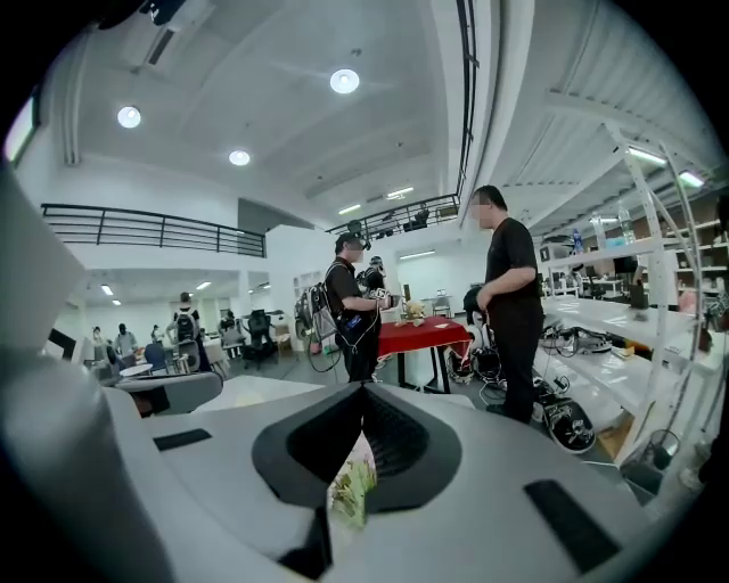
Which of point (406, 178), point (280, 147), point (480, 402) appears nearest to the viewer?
point (480, 402)

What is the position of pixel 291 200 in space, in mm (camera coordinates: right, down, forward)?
(-2837, -3731, 5820)

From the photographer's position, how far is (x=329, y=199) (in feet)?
22.731

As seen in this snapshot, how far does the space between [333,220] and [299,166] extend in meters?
3.708

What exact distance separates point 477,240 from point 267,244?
6.513m

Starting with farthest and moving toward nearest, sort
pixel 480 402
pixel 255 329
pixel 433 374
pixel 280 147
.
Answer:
pixel 280 147, pixel 255 329, pixel 433 374, pixel 480 402

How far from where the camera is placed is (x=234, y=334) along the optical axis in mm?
3254

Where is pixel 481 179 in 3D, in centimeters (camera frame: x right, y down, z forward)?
(167.0, -170.4, 190.5)

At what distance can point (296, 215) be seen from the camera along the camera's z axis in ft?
20.240

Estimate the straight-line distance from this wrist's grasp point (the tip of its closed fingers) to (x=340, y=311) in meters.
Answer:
1.198

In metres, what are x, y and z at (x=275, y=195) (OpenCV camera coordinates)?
(-3.157, -3.614, 5.137)

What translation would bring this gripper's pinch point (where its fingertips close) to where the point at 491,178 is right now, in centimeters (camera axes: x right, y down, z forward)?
(161.8, -157.9, 152.9)

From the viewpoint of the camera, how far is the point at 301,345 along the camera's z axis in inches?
147.63

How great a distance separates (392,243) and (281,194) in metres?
4.439

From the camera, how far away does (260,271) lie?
14.867ft

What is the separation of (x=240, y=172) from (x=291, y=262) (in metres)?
3.402

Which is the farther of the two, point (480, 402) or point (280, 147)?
point (280, 147)

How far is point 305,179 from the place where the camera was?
5359 millimetres

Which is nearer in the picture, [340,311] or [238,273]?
[340,311]

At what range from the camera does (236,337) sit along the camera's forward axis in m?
3.255

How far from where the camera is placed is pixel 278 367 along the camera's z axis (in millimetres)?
2943

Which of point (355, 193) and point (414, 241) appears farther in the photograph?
point (355, 193)

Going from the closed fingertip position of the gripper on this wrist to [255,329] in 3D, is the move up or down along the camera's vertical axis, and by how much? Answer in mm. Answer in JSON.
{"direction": "down", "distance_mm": 538}

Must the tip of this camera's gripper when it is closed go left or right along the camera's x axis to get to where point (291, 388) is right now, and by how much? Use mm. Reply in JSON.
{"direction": "left", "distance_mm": 322}

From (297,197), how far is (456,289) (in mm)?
6811

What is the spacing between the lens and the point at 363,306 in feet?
3.938

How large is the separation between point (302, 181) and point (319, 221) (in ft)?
7.028
